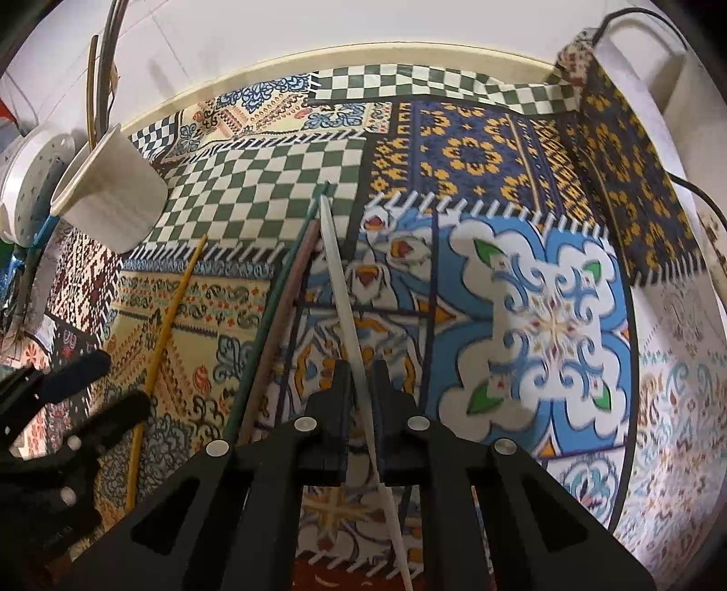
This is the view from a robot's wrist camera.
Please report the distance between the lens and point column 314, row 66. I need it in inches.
7.9 inches from the camera.

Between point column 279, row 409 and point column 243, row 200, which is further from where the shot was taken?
Point column 243, row 200 is further.

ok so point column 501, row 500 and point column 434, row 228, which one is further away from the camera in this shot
That would be point column 434, row 228.

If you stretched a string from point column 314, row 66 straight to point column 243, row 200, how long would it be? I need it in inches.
roughly 6.4 inches

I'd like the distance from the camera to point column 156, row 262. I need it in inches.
About 6.9 inches from the camera.

